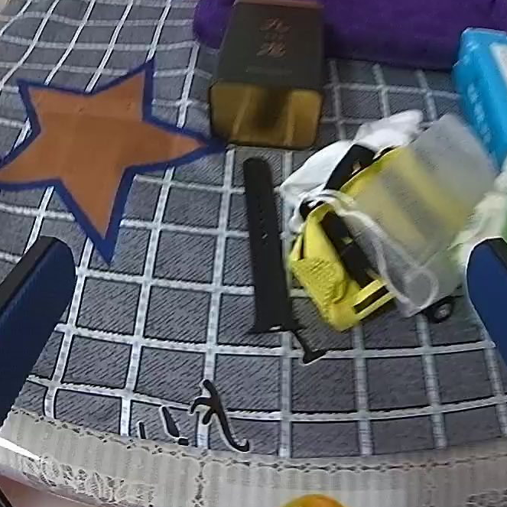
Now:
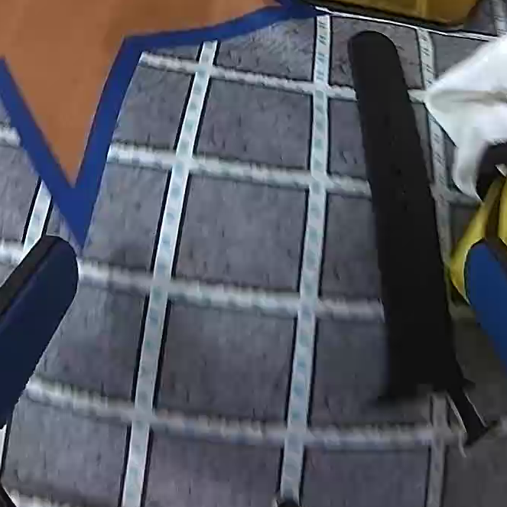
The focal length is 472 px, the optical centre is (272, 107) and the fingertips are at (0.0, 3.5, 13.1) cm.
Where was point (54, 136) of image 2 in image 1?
[92, 216]
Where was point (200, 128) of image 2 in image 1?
[165, 210]
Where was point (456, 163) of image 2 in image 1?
[291, 221]
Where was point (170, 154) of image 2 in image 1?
[150, 222]
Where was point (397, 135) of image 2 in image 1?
[264, 209]
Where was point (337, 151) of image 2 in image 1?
[232, 218]
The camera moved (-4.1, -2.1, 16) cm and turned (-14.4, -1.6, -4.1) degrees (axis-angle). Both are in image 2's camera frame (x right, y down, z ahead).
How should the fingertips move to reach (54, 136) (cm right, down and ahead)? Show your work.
Same point in image 1: (92, 216)
Lens distortion: too large to triangulate
Depth by eye ≈ 14.7 cm
Right of the camera ≈ -7.4 cm
Down from the camera ≈ 1.0 cm
Offset = (right, down, depth) − fingertips = (-7.4, 1.0, 14.7) − (0.0, 3.5, 13.1) = (-7.4, -2.5, 1.6) cm
Between the fingers? no
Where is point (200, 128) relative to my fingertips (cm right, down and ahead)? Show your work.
Same point in image 1: (165, 210)
Lens distortion: too large to triangulate
Depth by eye ≈ 15.3 cm
Right of the camera = (x − centre x) × depth ÷ focal length = (200 − 272) × 15.3 ÷ 472 = -2.3 cm
Down from the camera = (y − centre y) × depth ÷ focal length = (128 − 107) × 15.3 ÷ 472 = 0.7 cm
Offset = (right, down, depth) − fingertips = (-2.3, 0.7, 15.3) − (0.0, 3.5, 13.1) = (-2.3, -2.8, 2.2) cm
Between the fingers? no
